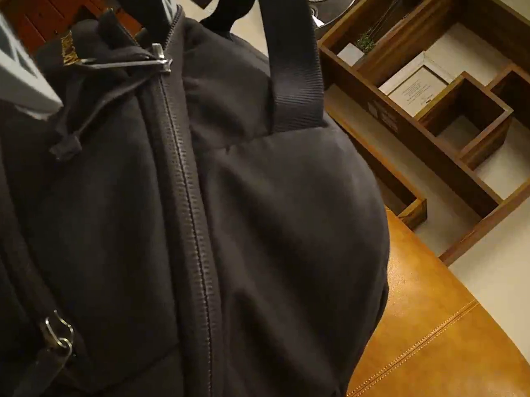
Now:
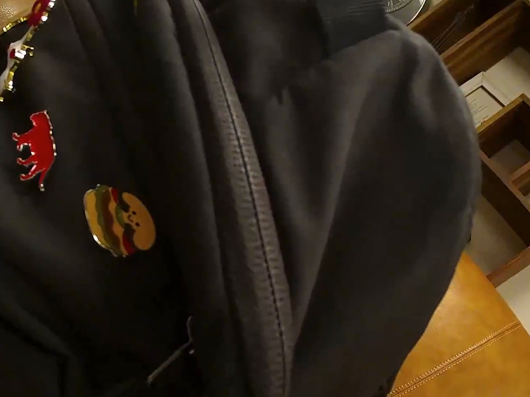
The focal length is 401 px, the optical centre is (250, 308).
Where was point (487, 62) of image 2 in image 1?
[427, 41]
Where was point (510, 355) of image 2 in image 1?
[470, 334]
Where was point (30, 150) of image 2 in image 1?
moved
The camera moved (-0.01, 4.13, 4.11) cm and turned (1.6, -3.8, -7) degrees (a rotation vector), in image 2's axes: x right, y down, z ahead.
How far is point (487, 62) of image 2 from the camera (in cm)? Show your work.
Same point in image 1: (427, 41)
Lens distortion: too large to triangulate
Depth ≈ 167.2 cm
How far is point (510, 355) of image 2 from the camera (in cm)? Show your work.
Same point in image 1: (470, 334)
Lens distortion: too large to triangulate
Depth ≈ 66.9 cm
